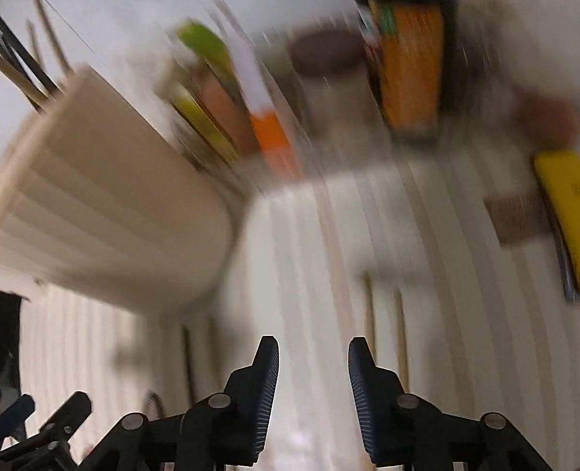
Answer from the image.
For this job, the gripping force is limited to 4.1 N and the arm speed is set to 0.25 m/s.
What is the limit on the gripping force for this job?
The gripping force is limited to 4.1 N.
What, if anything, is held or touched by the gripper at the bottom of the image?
The gripper does not appear to be holding or touching anything.
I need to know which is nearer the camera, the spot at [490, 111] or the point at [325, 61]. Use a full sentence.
Of the spot at [490, 111] and the point at [325, 61], the shallower in depth is the point at [325, 61].
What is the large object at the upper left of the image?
It is a large, pale beige container with a rounded, tapering body, resembling a bucket or pot.
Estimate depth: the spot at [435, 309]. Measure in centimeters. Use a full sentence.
Looking through the camera, the spot at [435, 309] is about 21.0 cm away.
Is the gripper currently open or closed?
The gripper is open.
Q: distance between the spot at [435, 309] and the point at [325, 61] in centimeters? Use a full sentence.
The distance separating the spot at [435, 309] and the point at [325, 61] is roughly 20.7 cm.
